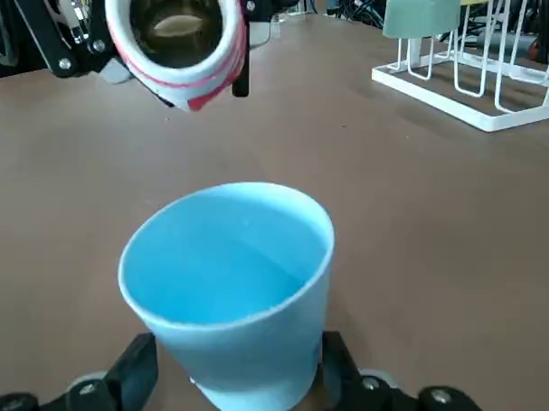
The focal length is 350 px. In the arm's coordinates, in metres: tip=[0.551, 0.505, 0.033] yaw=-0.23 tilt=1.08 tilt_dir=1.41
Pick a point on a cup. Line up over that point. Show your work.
Cup: pixel (233, 290)
Spot straight below the gripper: (251, 373)
Error right in the image ≈ -0.004 m
Error up in the image ≈ 0.024 m
Image right, in the arm's axes = (cos(yaw), sin(yaw)) = (cos(-0.23), sin(-0.23)) = (0.974, -0.228)
Image up, in the arm's axes = (-sin(yaw), cos(yaw)) = (0.228, 0.974)
Move = error right × image right + error up × image up = -0.004 × (0.974, -0.228) + 0.024 × (0.228, 0.974) = (0.002, 0.024) m
New position = tip + move = (0.551, 0.505) + (0.002, 0.024) = (0.553, 0.529) m
Length of the move = √(0.002² + 0.024²) = 0.024 m
Lined up before moving (within 0.02 m)? 0.024 ≥ 0.02, so no
